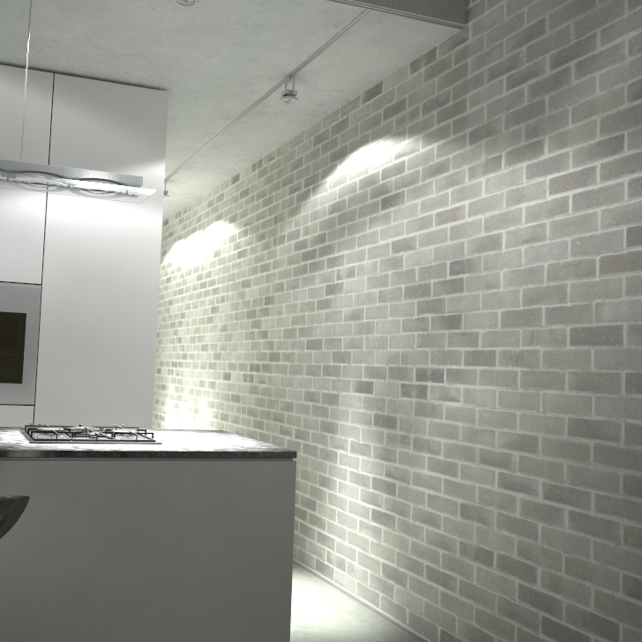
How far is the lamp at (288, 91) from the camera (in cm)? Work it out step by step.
Opposite edges: (290, 76), (293, 103)
True span ≈ 16.1 cm
Span in the image = √((293 − 290)² + (103 − 76)²) = 27 px
Focal length ≈ 780 px
Distance = focal length × true span ÷ span in the image = 780 × 16.1 ÷ 27 = 465.1 cm
